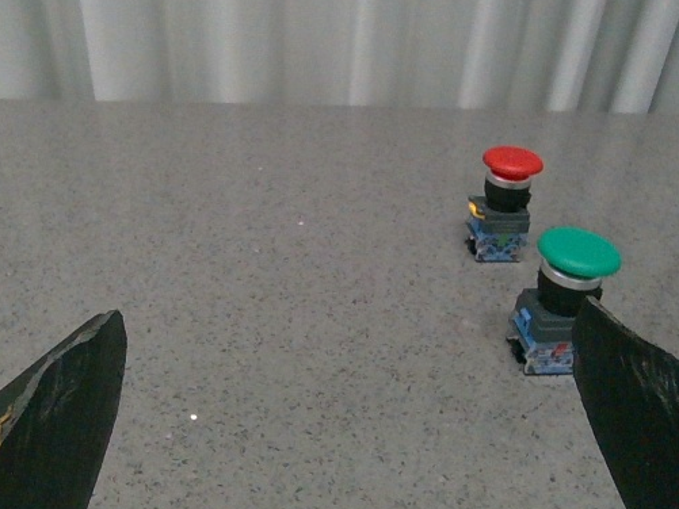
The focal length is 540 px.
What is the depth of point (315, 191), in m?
0.473
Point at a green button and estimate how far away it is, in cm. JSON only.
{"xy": [578, 252], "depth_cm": 26.0}
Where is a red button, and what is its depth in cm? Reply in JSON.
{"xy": [514, 164], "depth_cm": 35.2}
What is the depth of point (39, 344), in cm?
30.8
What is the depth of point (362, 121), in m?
0.632
